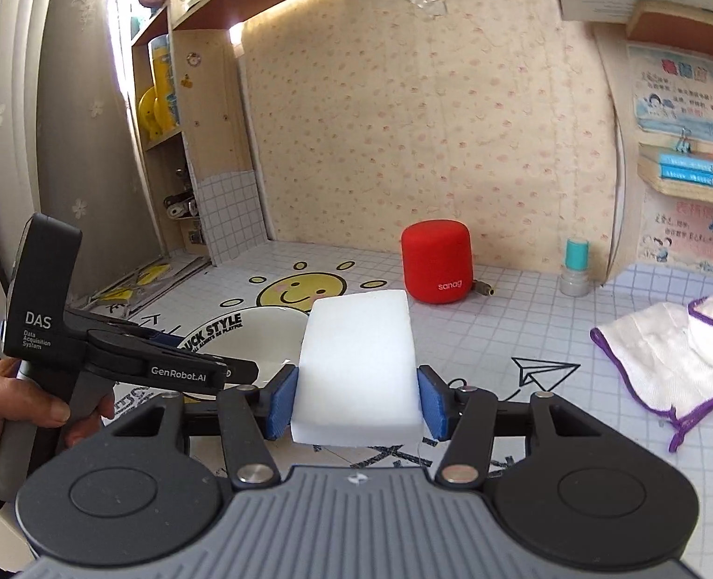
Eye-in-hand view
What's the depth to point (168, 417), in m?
Roughly 0.071 meters from the viewpoint.
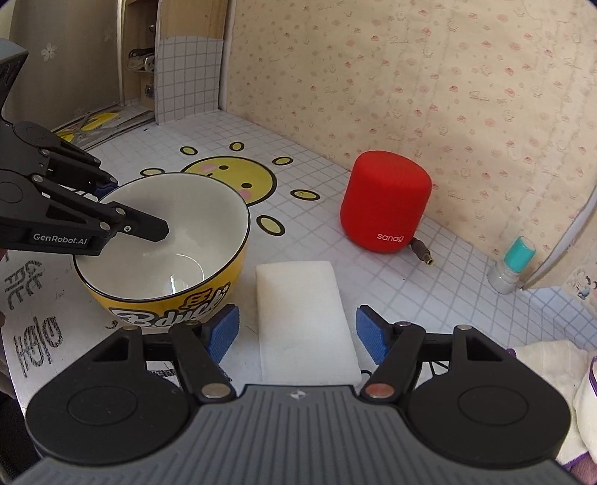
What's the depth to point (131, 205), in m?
Roughly 0.180 meters from the viewpoint.
